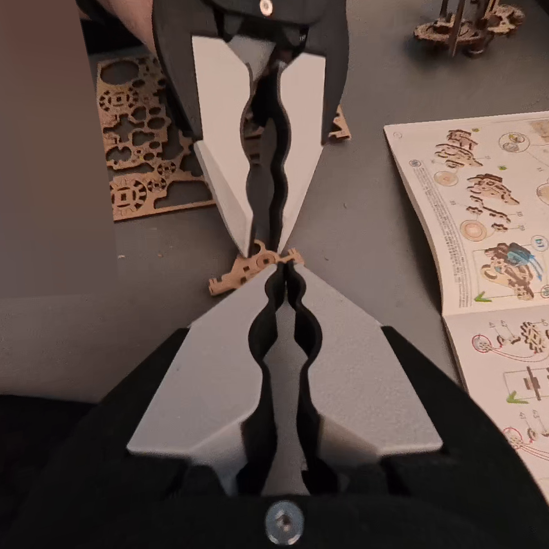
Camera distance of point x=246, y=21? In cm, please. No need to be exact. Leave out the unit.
16
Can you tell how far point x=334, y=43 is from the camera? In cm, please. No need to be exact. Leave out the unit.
17
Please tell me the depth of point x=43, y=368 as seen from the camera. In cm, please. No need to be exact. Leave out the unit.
18
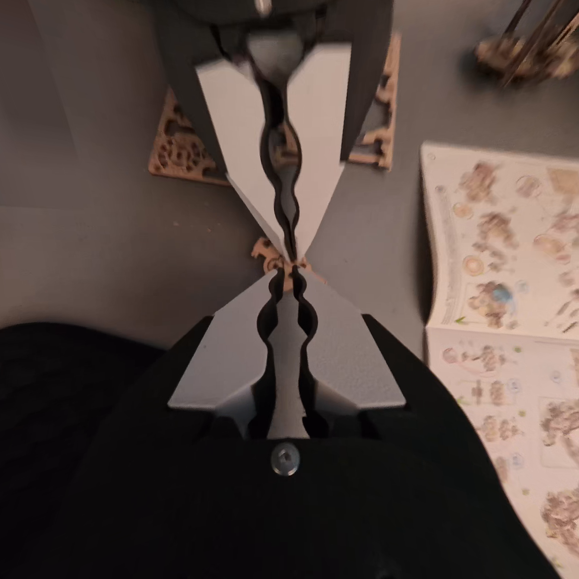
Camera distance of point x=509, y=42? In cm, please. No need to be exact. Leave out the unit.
20
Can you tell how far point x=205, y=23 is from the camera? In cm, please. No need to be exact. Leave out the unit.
9
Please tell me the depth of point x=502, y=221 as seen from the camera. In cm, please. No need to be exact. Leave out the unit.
18
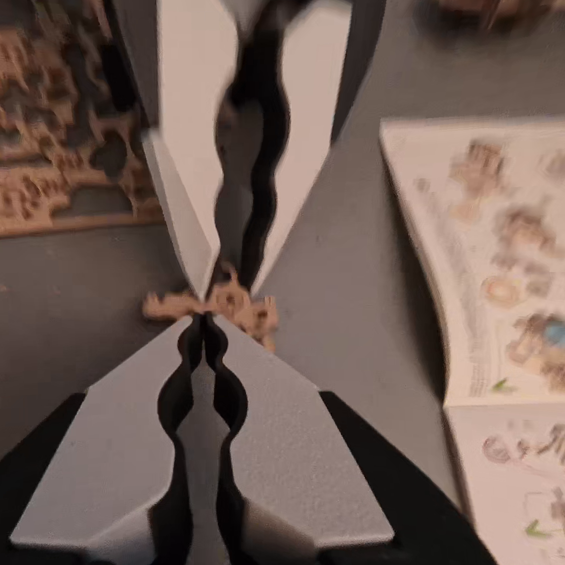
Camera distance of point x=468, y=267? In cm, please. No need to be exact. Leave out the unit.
19
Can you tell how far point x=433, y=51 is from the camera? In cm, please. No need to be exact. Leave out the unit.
28
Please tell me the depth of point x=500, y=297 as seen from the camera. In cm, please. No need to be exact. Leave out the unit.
19
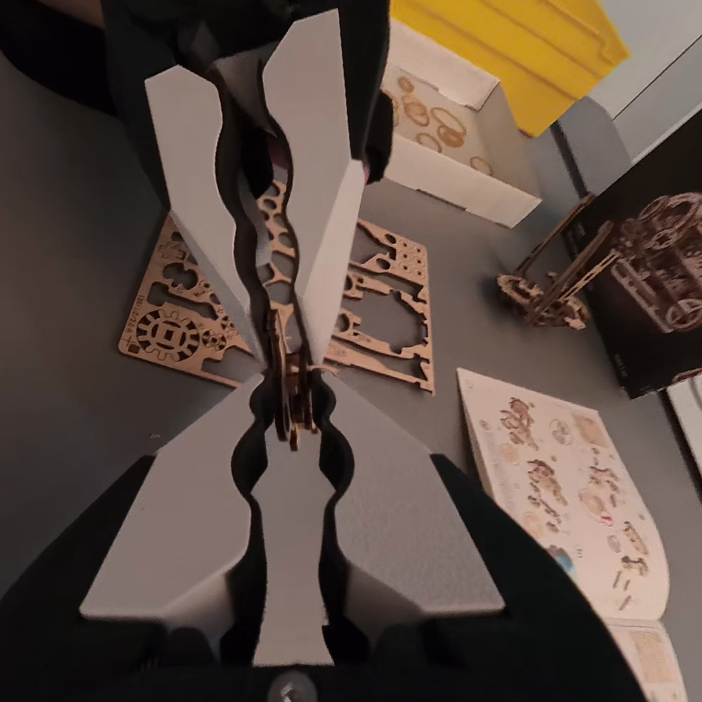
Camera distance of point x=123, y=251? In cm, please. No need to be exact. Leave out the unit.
22
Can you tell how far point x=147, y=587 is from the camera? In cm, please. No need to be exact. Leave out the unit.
6
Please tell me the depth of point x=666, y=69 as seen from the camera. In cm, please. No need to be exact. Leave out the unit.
306
